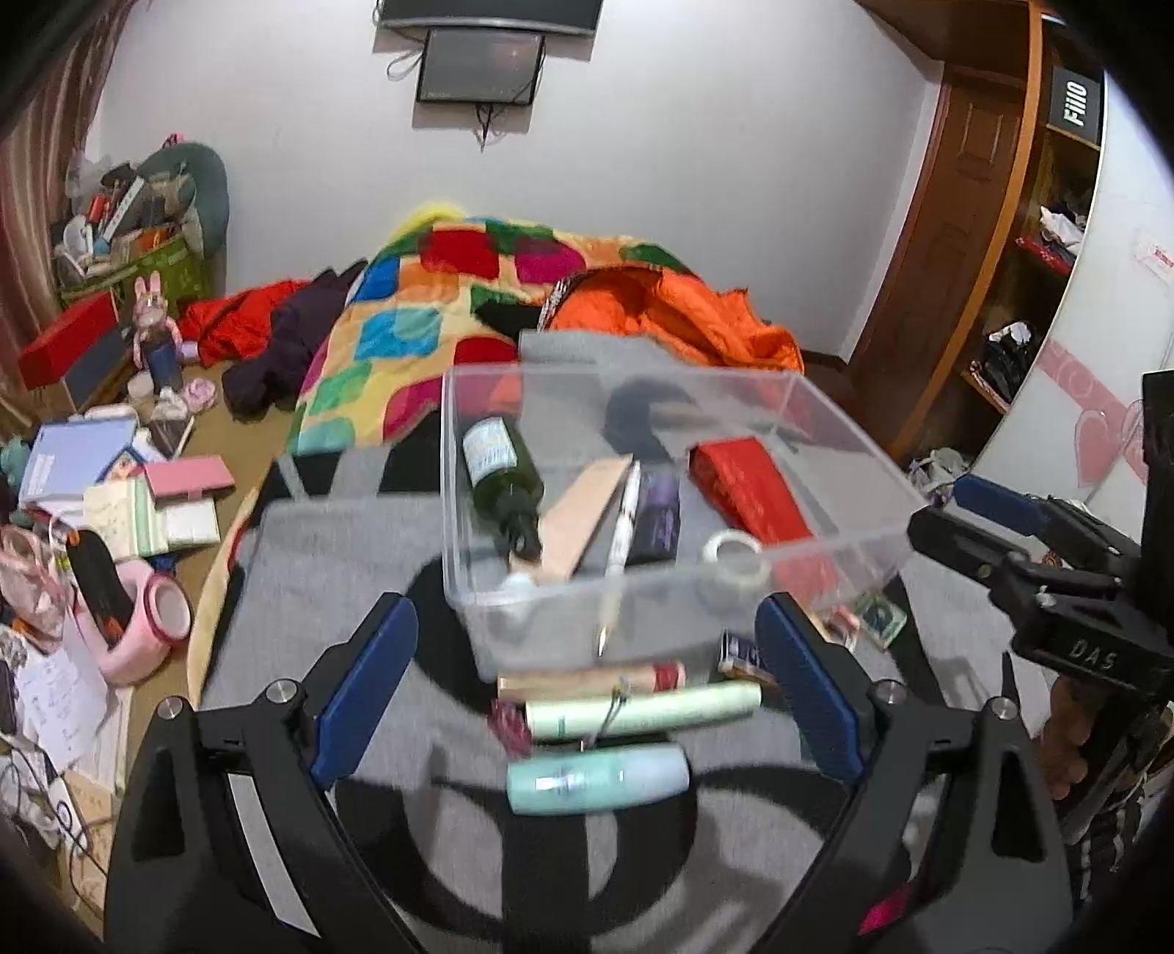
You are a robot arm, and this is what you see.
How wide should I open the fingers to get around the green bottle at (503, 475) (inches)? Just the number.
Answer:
1.5
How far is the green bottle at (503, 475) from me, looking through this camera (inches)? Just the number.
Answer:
9.4
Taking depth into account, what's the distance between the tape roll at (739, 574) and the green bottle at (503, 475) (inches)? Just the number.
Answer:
5.2
